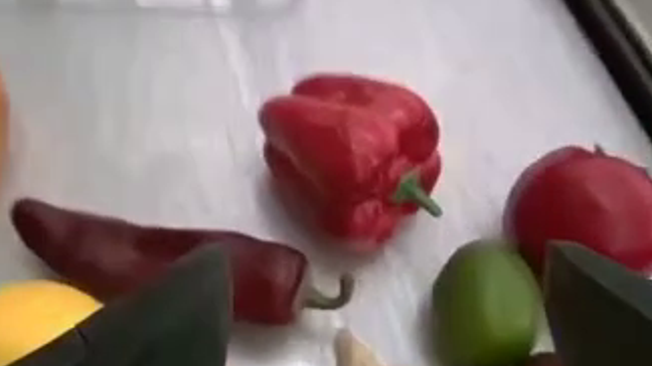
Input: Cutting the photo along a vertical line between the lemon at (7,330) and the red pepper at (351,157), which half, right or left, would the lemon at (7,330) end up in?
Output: Left
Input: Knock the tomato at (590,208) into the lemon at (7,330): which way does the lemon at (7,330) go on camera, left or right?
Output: Left
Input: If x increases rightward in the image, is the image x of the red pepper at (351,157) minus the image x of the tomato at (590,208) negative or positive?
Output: Negative
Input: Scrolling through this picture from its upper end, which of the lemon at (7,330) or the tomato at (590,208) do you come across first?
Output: The tomato
